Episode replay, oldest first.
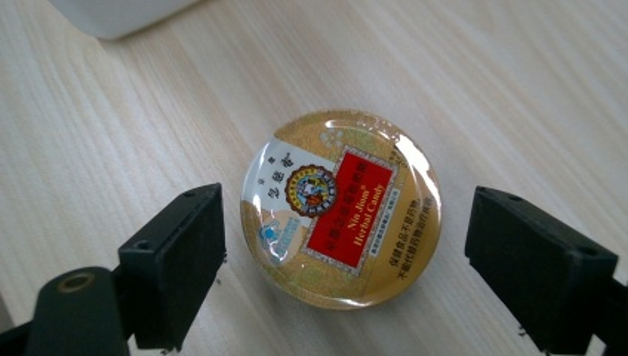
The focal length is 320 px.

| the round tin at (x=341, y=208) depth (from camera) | 0.110 metres. |
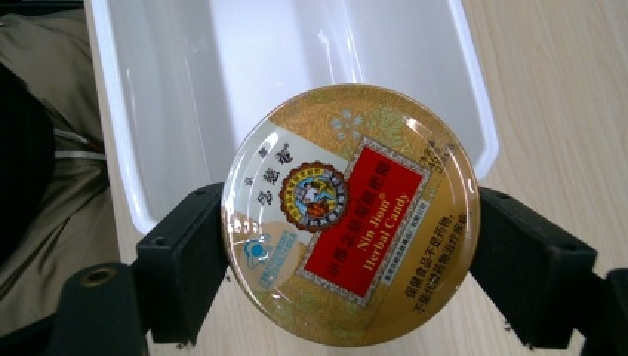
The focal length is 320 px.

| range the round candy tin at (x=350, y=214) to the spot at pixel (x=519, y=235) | 0.039 metres. |
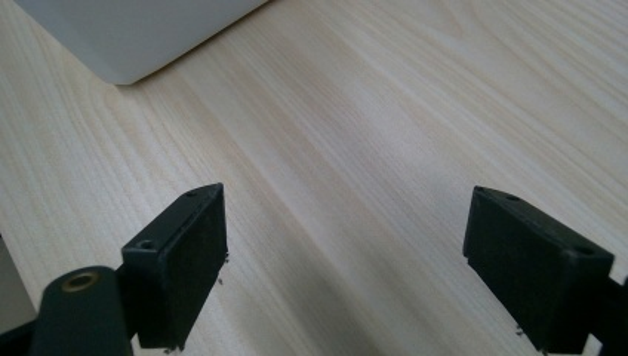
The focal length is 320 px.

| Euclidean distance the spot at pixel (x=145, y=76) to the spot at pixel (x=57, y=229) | 0.087 metres. |
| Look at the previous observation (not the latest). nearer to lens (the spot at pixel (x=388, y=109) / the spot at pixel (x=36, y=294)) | The spot at pixel (x=388, y=109). |
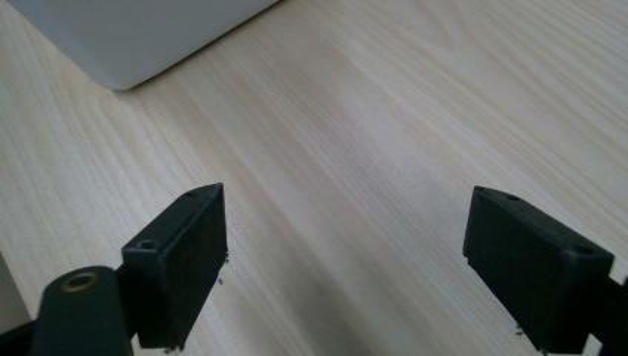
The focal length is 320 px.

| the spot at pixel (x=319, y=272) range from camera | 0.139 metres. |
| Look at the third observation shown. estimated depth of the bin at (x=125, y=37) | 0.141 metres. |
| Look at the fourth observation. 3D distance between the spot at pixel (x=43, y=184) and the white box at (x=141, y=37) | 0.084 metres. |
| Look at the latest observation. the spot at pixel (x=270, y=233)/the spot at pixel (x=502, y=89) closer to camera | The spot at pixel (x=270, y=233). |
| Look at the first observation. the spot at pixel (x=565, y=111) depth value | 0.153 metres. |
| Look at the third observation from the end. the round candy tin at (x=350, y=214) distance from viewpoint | 0.082 metres. |
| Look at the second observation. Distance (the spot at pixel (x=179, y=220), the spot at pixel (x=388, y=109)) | 0.058 metres. |
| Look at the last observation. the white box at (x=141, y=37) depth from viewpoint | 0.147 metres. |
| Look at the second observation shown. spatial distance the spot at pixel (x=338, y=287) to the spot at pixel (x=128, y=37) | 0.295 metres. |
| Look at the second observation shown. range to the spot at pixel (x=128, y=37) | 0.275 metres. |
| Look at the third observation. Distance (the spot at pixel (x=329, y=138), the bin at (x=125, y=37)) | 0.102 metres. |
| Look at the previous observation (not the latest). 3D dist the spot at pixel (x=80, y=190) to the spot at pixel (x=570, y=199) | 0.225 metres. |
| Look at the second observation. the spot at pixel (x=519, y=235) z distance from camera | 0.074 metres. |
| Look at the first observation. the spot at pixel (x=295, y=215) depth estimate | 0.109 metres. |
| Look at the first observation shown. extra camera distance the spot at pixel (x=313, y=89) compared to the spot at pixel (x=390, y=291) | 0.043 metres. |
